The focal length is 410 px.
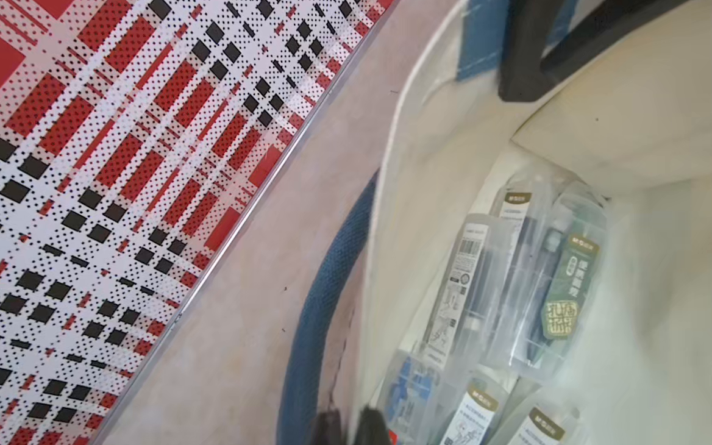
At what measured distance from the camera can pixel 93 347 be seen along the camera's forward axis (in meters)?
0.570

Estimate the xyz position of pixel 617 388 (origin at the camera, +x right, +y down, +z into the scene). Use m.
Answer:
(0.161, 0.095, 0.264)

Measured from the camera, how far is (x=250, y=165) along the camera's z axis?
2.126ft

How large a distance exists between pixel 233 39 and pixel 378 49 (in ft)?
0.727

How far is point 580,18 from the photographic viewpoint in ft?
0.409

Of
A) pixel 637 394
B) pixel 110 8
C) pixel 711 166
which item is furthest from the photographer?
pixel 110 8

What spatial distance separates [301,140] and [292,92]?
83 mm

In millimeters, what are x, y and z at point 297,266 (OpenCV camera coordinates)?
(-73, 51, 515)

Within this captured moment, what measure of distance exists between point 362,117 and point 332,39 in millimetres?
182

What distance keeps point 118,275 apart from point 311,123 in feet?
1.139

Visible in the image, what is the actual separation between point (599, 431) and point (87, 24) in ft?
1.942

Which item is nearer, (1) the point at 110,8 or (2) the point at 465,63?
(2) the point at 465,63

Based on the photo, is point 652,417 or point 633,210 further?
point 633,210

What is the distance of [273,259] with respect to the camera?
0.545 meters

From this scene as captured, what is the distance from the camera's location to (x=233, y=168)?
632 millimetres

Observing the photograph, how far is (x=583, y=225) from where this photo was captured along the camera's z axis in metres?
0.290

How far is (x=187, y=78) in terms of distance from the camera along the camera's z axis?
53.9cm

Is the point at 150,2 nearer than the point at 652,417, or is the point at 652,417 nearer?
the point at 652,417

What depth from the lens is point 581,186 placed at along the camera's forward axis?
29.5cm

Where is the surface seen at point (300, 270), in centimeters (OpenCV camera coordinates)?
(-6.9, 5.5, 50.9)

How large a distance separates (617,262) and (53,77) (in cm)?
56.4

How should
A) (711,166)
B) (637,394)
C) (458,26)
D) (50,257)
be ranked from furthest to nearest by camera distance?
(50,257)
(637,394)
(711,166)
(458,26)

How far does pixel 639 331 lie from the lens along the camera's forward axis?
0.258 m
